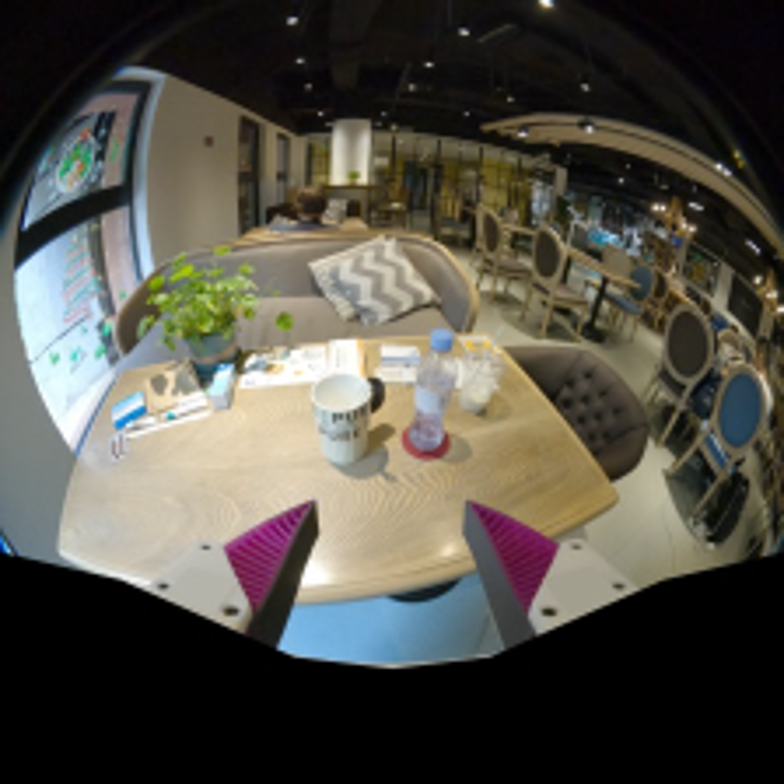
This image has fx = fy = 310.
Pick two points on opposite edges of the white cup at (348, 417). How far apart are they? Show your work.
True span ≈ 14.3 cm
Edge pixels: (348, 376), (348, 463)
Span in the image = 463 - 376 = 87 px
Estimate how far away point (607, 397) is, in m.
0.852
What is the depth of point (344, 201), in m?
3.481
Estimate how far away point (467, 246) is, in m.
5.761
